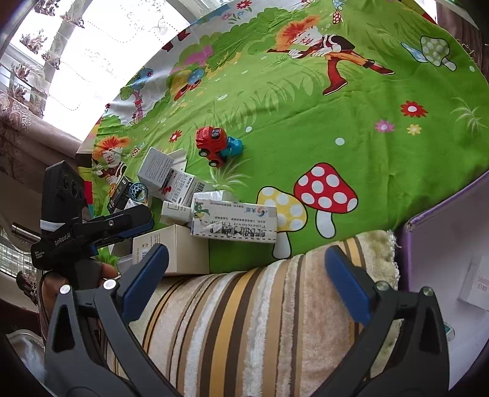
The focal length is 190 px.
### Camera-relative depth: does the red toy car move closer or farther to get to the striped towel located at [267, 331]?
closer

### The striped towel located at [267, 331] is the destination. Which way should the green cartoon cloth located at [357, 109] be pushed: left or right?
left

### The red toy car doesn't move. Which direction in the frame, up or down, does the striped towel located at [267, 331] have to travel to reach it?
up

